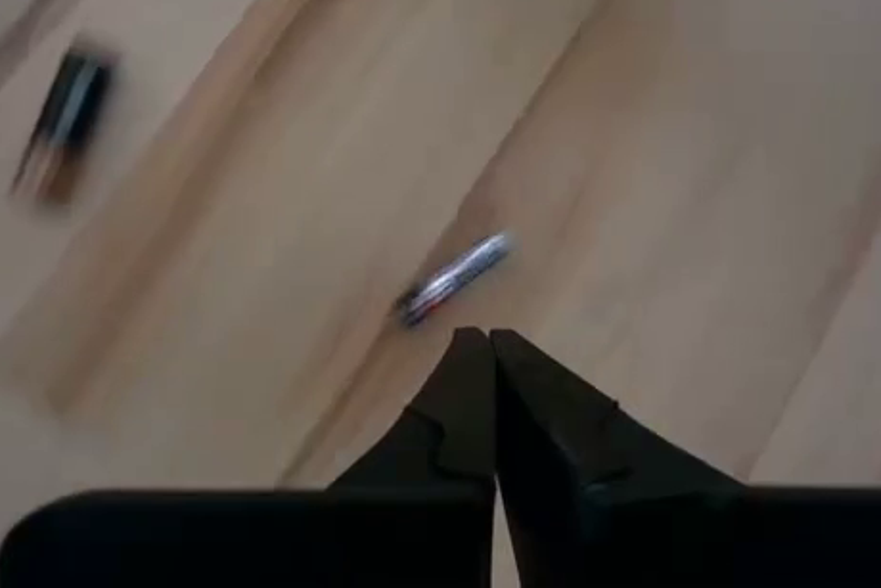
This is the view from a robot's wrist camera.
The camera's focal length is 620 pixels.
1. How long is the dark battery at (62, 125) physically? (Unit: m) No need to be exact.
0.05 meters
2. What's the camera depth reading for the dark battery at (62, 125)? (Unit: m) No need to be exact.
0.18 meters
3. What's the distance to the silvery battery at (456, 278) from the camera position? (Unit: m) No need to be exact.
0.21 meters
